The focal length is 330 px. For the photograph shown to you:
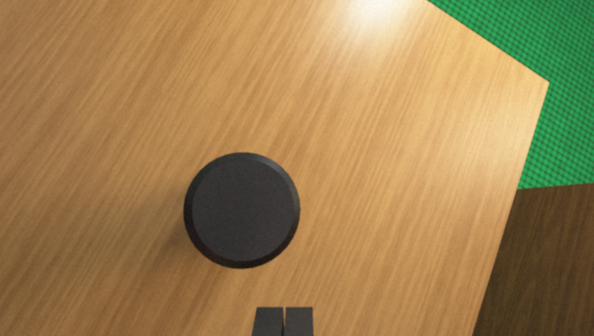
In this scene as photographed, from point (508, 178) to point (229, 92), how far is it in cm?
30.2

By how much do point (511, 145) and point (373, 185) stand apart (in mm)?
171

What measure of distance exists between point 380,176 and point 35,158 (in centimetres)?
28.4

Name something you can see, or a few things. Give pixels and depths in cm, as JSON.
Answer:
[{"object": "can", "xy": [242, 210], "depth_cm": 14.5}]

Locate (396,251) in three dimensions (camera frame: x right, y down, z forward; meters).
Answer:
(0.093, 0.078, 0.306)

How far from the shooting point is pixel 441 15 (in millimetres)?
357

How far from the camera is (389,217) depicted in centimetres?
30.9

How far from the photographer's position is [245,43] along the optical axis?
0.976ft

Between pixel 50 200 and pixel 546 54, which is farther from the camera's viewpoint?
pixel 546 54

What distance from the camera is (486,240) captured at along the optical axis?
0.33m

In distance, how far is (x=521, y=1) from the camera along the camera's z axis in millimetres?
1296

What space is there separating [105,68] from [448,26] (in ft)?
1.12

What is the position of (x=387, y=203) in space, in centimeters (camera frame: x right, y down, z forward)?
(8.5, 3.3, 31.1)

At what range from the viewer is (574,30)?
1346 millimetres

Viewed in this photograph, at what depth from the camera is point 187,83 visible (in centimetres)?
28.0

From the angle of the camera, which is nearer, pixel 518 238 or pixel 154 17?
pixel 154 17

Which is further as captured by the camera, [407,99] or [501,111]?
[501,111]

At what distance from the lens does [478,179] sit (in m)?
0.34
